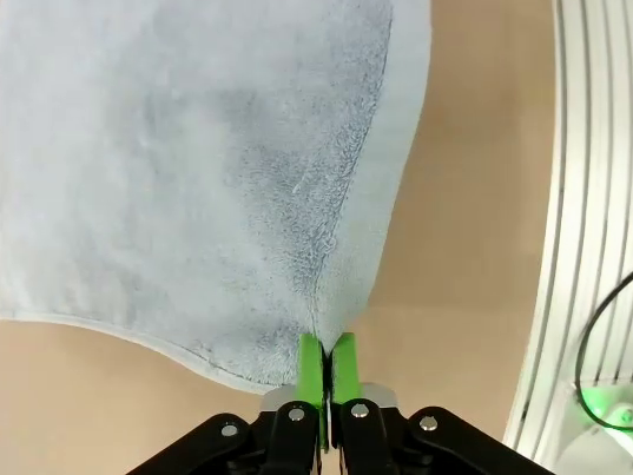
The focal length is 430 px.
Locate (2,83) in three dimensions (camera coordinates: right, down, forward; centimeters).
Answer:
(-25.5, -12.6, 26.6)

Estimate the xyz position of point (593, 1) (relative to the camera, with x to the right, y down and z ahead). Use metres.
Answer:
(0.292, -0.255, 0.339)

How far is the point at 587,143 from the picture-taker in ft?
1.202

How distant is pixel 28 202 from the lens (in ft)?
0.829

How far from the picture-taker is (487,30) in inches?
9.25

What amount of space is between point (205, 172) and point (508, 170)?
18.3 cm

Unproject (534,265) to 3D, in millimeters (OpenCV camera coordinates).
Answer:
(144, 18, 257)

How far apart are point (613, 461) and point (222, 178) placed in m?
0.477

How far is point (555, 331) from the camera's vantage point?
400 mm

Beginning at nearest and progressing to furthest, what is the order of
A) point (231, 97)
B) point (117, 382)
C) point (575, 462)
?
point (231, 97)
point (117, 382)
point (575, 462)

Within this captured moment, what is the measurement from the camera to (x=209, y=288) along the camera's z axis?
24.1 cm

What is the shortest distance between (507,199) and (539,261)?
4.7 cm

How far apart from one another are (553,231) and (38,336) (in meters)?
0.487

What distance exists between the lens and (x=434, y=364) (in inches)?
10.82

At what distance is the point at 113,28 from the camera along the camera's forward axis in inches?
9.02

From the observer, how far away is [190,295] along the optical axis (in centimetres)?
24.5

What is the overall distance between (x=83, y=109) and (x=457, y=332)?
28.6 centimetres

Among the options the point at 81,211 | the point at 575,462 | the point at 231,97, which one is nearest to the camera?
the point at 231,97

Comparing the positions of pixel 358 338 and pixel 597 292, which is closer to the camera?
pixel 358 338

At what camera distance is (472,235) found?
258 mm

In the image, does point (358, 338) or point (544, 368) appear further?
point (544, 368)

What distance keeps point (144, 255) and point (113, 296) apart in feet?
0.125

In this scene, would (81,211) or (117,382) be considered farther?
(117,382)
